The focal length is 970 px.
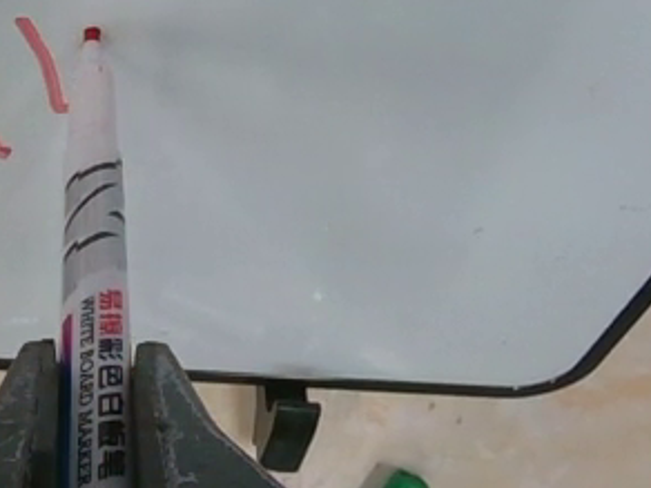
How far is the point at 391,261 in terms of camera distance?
24.7cm

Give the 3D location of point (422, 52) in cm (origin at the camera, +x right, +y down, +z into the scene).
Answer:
(1.8, -3.7, 19.3)

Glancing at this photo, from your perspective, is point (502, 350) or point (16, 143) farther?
point (502, 350)

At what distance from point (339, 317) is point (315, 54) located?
9.5 cm

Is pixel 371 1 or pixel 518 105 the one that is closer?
pixel 371 1

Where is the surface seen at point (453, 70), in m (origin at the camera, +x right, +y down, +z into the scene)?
(0.024, -0.034, 0.197)

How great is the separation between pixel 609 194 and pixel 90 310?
136 mm

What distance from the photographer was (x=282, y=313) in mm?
264

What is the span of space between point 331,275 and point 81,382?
0.458ft

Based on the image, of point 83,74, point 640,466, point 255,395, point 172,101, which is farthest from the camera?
point 640,466

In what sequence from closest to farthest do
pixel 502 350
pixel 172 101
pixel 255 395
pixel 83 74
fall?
pixel 83 74 < pixel 172 101 < pixel 502 350 < pixel 255 395

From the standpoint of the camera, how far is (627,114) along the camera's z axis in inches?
8.24

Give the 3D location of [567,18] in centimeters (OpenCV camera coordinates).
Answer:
(4.3, -4.2, 18.9)

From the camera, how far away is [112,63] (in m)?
0.189

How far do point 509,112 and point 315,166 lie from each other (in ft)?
0.136

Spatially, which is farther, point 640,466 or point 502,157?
point 640,466

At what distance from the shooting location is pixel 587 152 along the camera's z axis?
21.8cm

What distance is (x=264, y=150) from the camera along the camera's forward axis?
0.695 feet

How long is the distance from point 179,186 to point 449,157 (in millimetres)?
60

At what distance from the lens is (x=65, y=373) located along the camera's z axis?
119 millimetres

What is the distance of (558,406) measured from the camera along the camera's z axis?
0.334 metres

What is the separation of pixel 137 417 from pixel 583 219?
15.1cm

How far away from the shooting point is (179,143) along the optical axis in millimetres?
209
